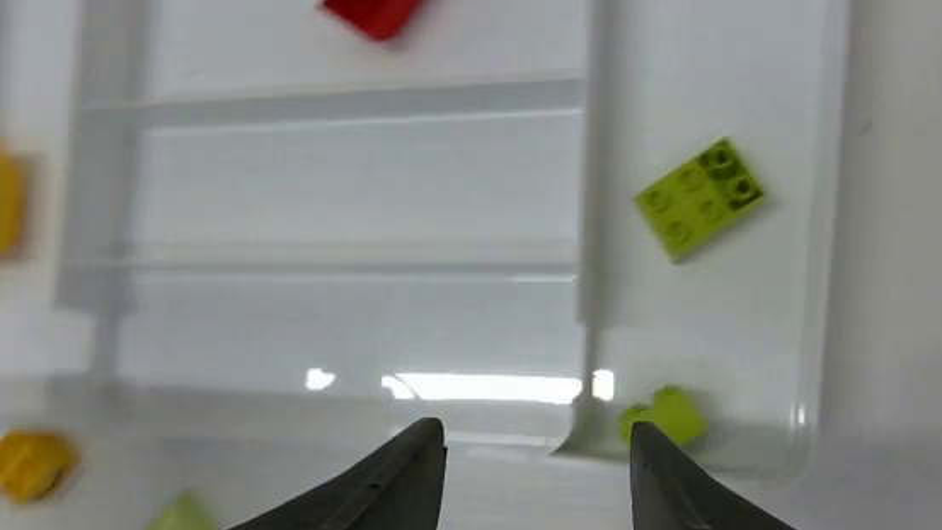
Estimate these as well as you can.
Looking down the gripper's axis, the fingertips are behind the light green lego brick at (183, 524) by 2.4 inches.
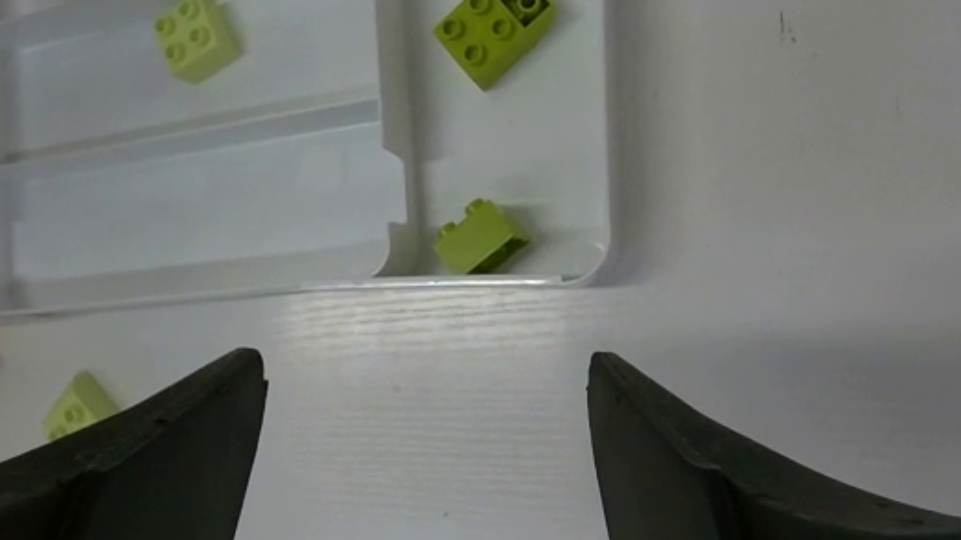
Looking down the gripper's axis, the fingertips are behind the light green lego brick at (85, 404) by 4.5 inches.
